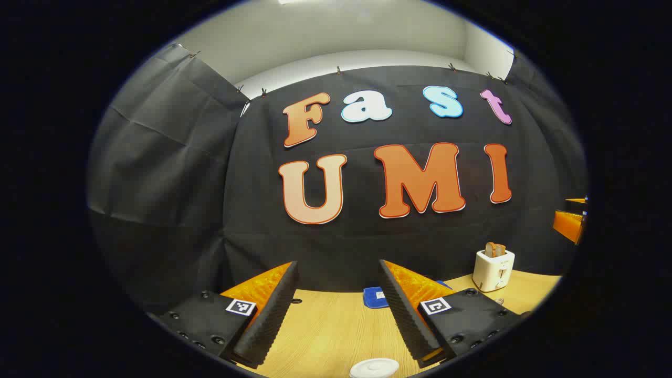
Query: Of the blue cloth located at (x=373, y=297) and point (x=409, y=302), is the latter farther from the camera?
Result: no
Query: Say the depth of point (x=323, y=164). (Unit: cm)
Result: 69.5
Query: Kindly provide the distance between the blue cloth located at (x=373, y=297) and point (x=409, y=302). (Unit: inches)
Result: 25.0
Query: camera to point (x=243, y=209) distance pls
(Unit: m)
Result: 0.701
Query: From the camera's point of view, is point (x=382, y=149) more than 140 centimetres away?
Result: no
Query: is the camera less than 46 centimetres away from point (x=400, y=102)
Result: no
